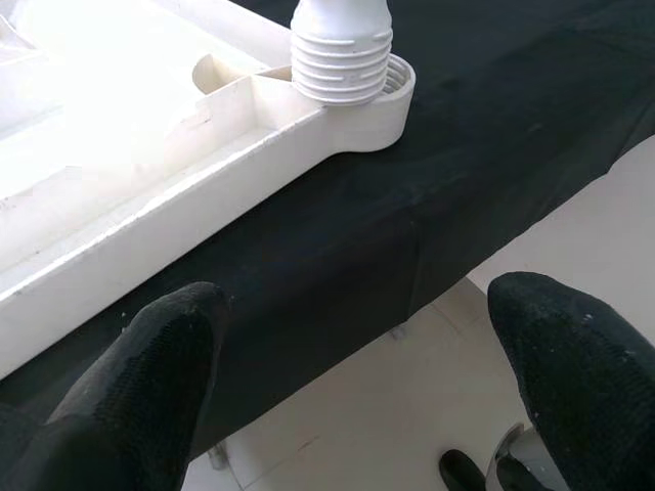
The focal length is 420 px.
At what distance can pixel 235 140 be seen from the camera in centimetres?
24.8

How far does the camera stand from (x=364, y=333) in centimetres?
25.8

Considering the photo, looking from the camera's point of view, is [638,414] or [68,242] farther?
[68,242]

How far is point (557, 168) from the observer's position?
0.29 metres

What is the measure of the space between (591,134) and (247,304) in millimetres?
271

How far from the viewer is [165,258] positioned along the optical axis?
7.68 inches

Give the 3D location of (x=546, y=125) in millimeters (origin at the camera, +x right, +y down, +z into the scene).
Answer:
(145, -81, 276)

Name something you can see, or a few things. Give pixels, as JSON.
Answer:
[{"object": "socket ring", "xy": [389, 107]}]

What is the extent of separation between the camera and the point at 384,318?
0.859 ft

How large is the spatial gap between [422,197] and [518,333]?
0.517 ft

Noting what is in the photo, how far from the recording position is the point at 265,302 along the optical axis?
0.20 m

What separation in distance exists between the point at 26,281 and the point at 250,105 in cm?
14.5

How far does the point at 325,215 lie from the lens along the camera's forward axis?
0.22m

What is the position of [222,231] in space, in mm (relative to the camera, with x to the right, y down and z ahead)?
(-57, -7, 217)

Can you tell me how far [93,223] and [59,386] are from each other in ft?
0.27

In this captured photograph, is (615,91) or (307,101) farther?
(615,91)

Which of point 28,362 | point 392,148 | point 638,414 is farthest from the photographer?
point 392,148

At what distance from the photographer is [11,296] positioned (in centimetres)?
14.6
